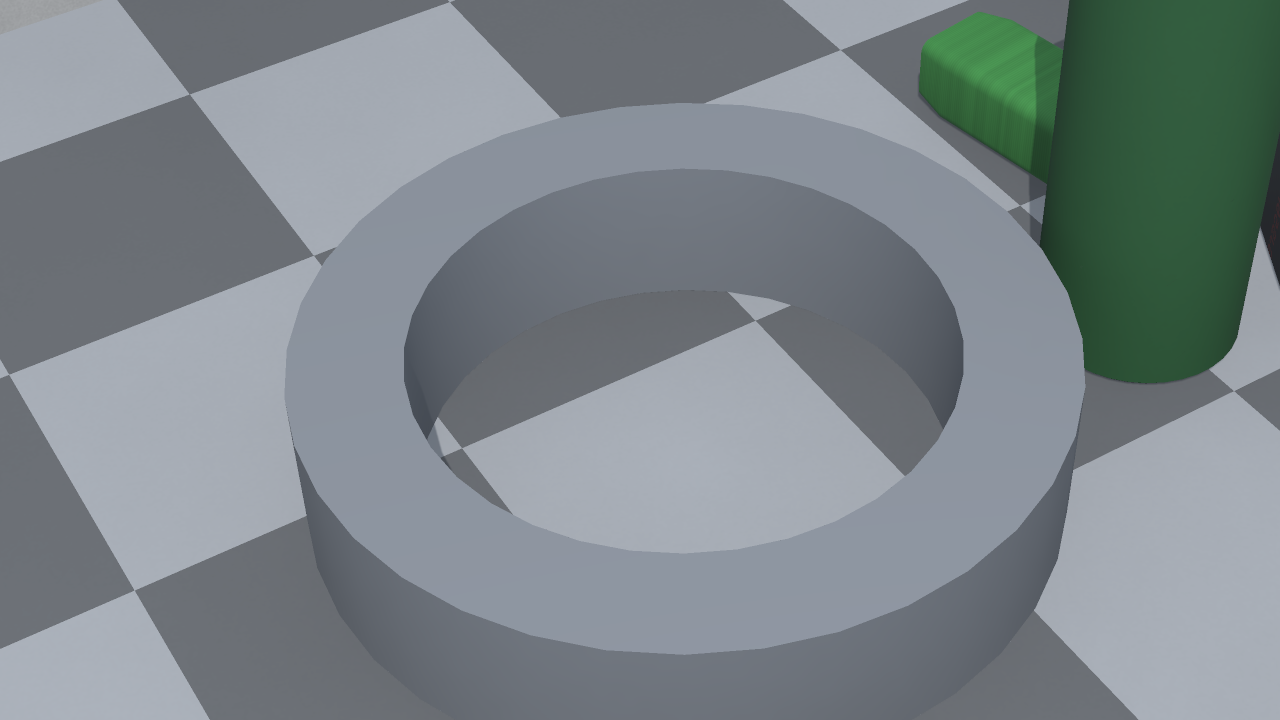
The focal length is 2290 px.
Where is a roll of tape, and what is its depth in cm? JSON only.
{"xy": [700, 618], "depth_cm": 27.6}
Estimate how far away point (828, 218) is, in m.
0.336
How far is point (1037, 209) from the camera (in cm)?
36.7
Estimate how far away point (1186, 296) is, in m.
0.324
